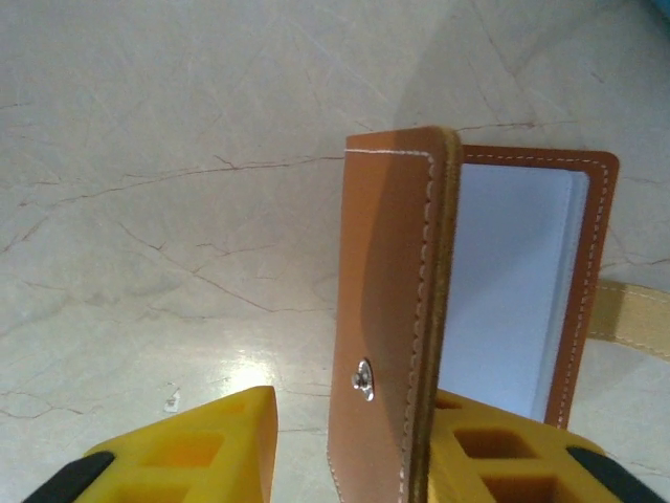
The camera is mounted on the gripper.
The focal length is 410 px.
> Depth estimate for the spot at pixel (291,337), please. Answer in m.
Roughly 0.149 meters.
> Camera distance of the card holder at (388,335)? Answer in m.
Roughly 0.081 meters.
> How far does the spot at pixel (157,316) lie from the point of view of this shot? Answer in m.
Roughly 0.150 meters.
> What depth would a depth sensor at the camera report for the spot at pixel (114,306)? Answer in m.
Roughly 0.149 meters.
